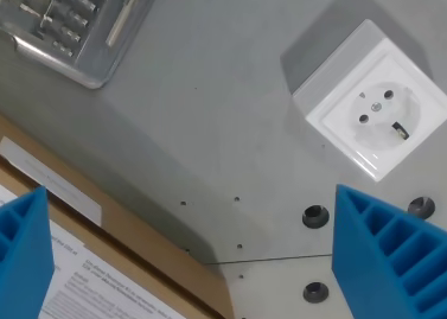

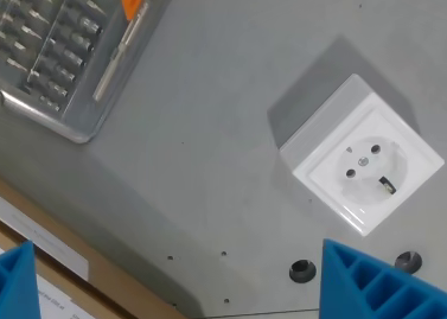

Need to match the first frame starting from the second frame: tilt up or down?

down

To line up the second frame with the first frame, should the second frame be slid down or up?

up

